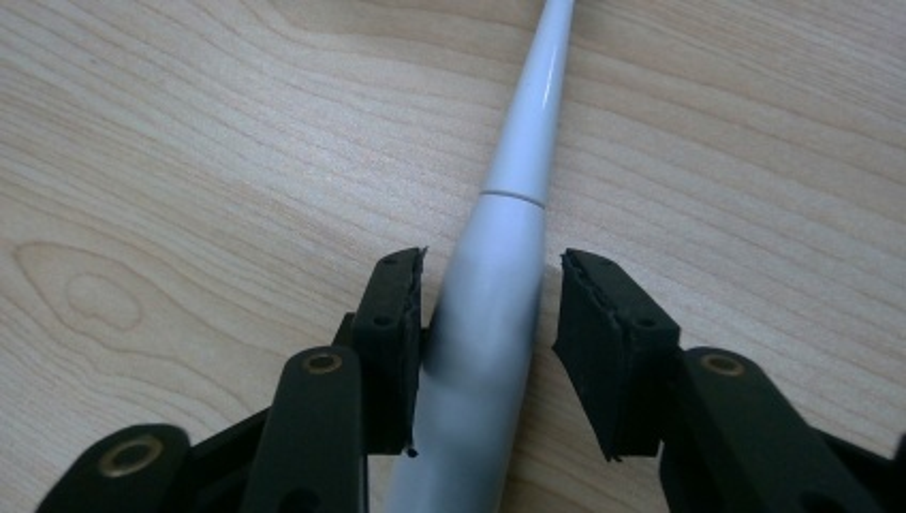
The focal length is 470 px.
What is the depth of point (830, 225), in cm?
11.4
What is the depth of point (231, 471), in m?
0.06
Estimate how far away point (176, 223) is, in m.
0.13
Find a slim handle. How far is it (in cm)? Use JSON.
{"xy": [528, 140], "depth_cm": 10.9}
